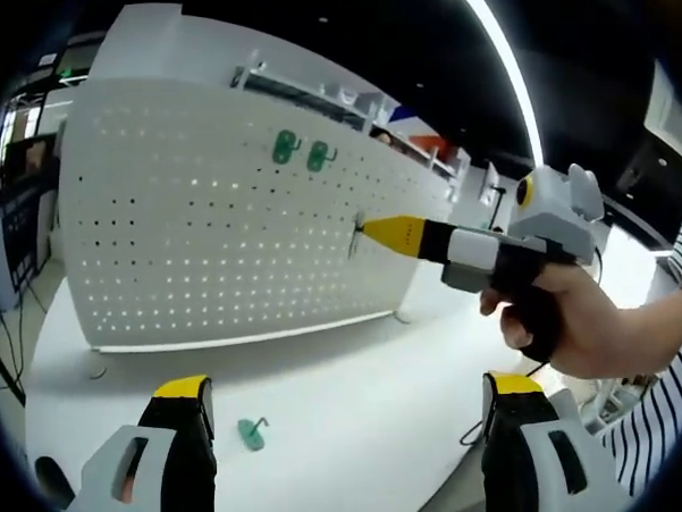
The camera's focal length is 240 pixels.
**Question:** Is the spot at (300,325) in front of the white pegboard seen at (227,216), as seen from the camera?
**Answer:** No

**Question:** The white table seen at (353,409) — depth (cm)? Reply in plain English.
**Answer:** The white table seen at (353,409) has a depth from the camera of 31.2 centimeters.

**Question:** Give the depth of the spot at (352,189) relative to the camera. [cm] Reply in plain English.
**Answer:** In camera coordinates, the spot at (352,189) has a depth of 37.6 centimeters.

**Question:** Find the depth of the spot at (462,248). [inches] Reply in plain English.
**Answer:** The distance between the lens and the spot at (462,248) is 5.2 inches.

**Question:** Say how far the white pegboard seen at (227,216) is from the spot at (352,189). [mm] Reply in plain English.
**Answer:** The segment joining the white pegboard seen at (227,216) and the spot at (352,189) has a length of 196 millimeters.

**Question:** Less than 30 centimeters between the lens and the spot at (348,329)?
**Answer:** No

